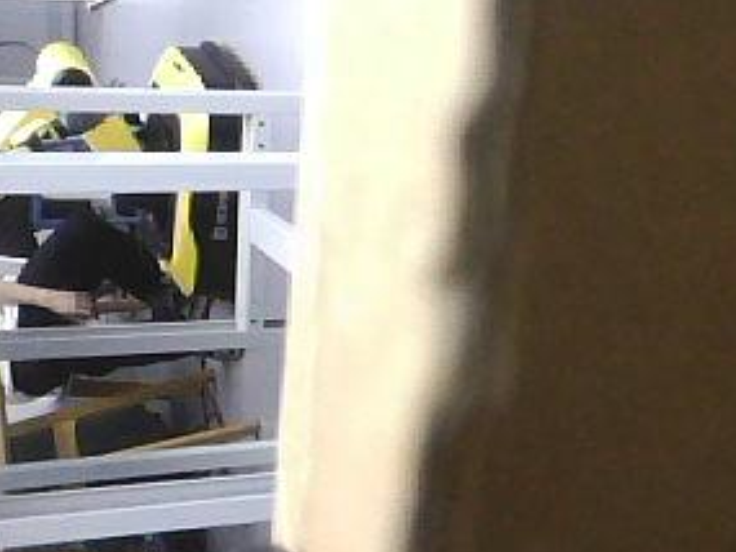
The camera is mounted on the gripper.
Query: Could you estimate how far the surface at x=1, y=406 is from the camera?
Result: 337 cm
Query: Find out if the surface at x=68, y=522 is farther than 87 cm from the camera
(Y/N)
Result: Y
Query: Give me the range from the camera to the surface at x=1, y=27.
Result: 526 cm
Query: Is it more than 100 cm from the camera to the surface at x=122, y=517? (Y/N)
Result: Y
